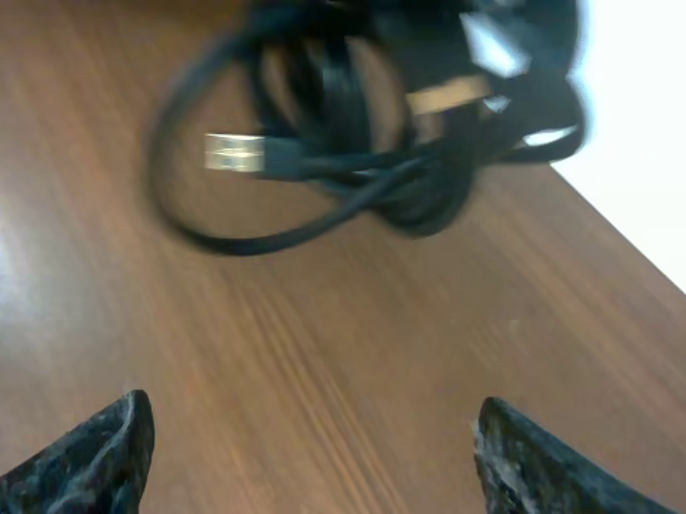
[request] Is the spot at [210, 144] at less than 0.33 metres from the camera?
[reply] No.
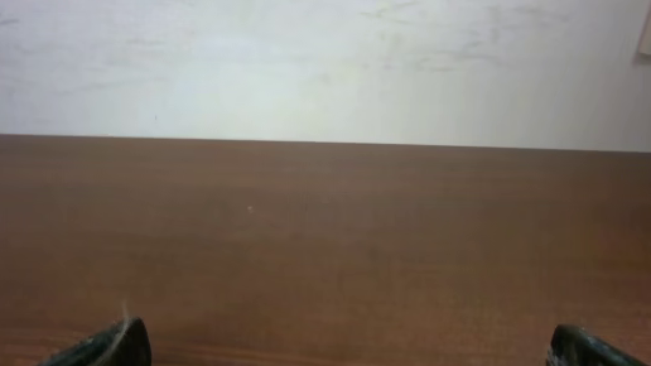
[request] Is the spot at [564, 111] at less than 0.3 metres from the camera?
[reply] No.
